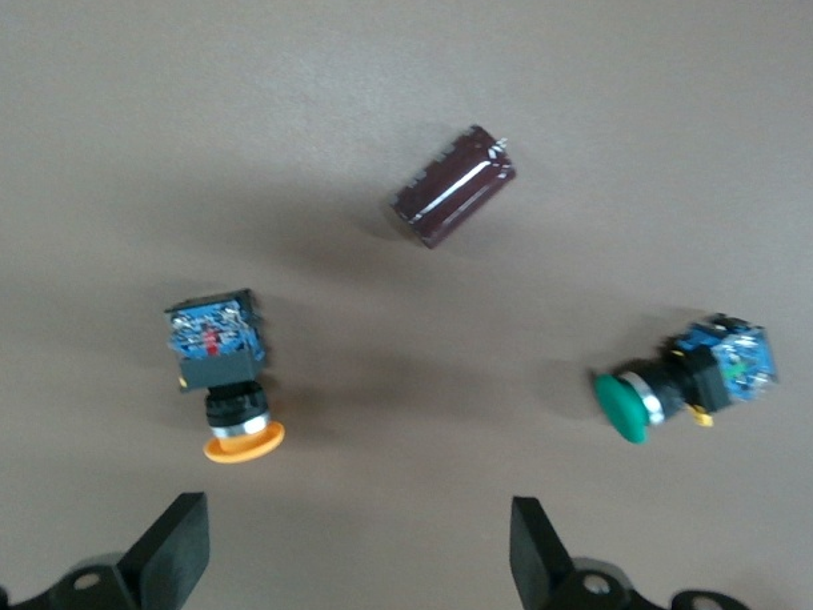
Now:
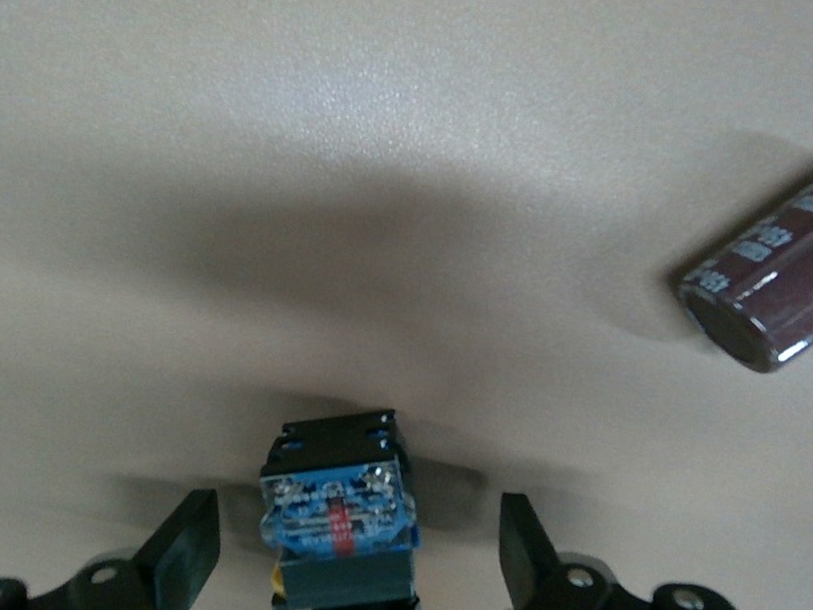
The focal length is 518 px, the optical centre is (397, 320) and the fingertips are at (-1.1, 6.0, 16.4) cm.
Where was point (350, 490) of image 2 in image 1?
[212, 318]
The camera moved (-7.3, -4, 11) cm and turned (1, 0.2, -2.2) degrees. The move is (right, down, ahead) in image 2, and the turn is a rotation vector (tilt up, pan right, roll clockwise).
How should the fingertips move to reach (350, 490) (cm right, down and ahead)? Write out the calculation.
In image 1: (212, 318)
Lens distortion: small
Corrected for the turn = (212, 318) rotated by (-1, -0.2, 2.2) degrees = (210, 320)
Shift in y = 320 - 490 = -170 px
Pixels from centre = 320 - 320 = 0 px
Depth = (focal length × move down - pixels from centre × move ahead) / shift = (518 × (-4) - 0 × 11) / (-170) = (-2072 - 0) / (-170) = -2072 / (-170) = 12.2 cm
Right of the camera = (x - centre x) × depth / focal length = (350 - 397) × 12.2 / 518 = -1.1 cm
Down from the camera = (y - centre y) × depth / focal length = (490 - 320) × 12.2 / 518 = 4.0 cm
Offset = (right, down, depth) - fingertips = (-1.1, 4.0, 12.2) - (-1.1, 6.0, 16.4) = (0.0, -2.0, -4.2) cm
Would the fingertips close on that exact spot? no
